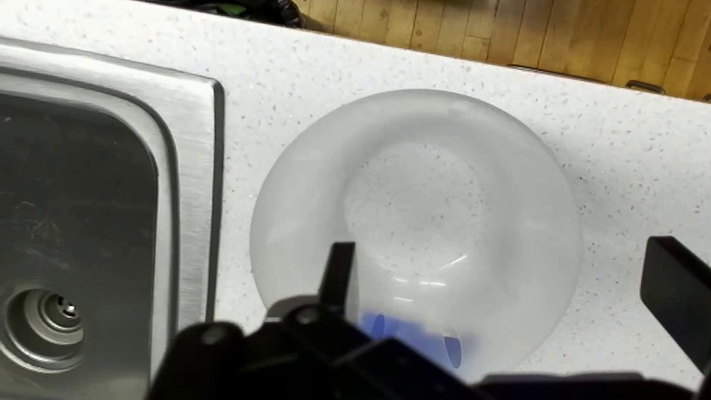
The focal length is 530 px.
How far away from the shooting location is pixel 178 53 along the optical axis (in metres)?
0.380

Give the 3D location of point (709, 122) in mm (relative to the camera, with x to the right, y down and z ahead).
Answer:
(264, -58, 379)

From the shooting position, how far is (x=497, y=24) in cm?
115.3

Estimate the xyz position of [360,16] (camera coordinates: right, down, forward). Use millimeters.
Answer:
(12, -400, 1172)

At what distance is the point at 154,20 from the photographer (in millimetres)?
373

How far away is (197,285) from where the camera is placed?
0.436m

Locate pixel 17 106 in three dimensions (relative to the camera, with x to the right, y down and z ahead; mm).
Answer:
(-248, -69, 417)

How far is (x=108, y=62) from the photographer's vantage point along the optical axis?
37.5 centimetres

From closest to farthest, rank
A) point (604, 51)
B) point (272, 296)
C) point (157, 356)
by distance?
point (272, 296) < point (157, 356) < point (604, 51)

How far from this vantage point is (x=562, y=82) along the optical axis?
378mm

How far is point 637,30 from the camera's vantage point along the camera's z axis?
1138 mm

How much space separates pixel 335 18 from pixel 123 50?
0.859 m

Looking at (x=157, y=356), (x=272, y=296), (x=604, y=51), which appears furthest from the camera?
(x=604, y=51)

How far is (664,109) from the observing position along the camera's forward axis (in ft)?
1.237

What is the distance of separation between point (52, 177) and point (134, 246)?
81 mm

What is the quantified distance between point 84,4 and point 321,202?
20.2 centimetres

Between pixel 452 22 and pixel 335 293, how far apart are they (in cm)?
113.2

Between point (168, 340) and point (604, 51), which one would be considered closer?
point (168, 340)

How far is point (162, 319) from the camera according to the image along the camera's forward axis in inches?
17.61

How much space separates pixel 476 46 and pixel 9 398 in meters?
1.020

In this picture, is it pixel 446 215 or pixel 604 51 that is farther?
pixel 604 51

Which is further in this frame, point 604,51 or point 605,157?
point 604,51

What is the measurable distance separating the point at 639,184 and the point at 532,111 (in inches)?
4.12
